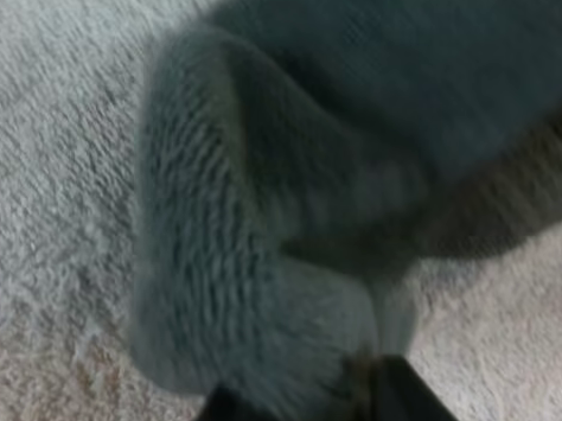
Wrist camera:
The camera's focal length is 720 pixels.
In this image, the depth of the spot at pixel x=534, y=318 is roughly 24.0 cm.
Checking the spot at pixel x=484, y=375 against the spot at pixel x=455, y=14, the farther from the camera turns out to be the spot at pixel x=484, y=375.
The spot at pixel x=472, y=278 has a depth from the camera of 15.1 cm.
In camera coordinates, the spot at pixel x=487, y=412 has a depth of 23.7 cm.
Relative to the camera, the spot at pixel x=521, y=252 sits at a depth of 15.4 cm.
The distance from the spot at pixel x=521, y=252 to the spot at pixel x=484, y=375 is 9.7 cm.
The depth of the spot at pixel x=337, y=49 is 13.6 cm.
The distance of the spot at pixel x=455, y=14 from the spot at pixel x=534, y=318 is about 13.6 cm.
